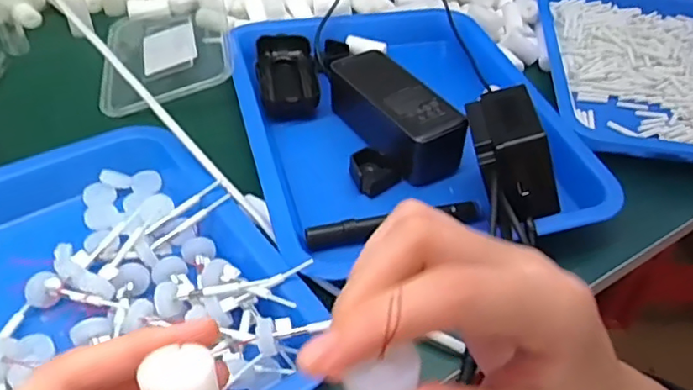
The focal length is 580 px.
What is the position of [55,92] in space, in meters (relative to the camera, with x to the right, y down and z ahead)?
(-0.253, -0.091, 0.537)

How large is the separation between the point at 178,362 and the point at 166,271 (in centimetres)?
22.1

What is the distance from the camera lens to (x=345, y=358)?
0.487 ft

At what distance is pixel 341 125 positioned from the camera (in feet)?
1.70

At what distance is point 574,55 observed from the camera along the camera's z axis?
592 mm

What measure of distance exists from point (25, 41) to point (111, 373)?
0.52m

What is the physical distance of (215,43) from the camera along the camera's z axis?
21.74 inches

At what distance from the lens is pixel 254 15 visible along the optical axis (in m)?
0.62

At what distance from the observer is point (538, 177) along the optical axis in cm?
39.1

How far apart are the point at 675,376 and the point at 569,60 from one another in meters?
1.05

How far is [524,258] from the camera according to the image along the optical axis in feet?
0.58

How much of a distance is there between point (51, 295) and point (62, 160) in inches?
4.66

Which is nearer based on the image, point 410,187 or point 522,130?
point 522,130

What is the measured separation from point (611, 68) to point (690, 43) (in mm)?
121

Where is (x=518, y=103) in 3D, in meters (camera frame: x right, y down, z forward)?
(0.126, -0.066, 0.407)

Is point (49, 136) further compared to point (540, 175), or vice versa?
point (49, 136)

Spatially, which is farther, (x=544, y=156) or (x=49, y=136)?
(x=49, y=136)

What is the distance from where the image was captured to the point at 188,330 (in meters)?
0.18

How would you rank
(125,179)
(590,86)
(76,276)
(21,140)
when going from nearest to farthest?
(76,276), (125,179), (21,140), (590,86)

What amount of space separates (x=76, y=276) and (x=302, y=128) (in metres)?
0.22

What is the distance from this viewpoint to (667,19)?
0.68m

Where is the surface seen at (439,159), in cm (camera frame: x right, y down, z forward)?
(7.5, -2.8, 44.9)

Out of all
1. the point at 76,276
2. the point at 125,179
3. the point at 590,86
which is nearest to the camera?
the point at 76,276
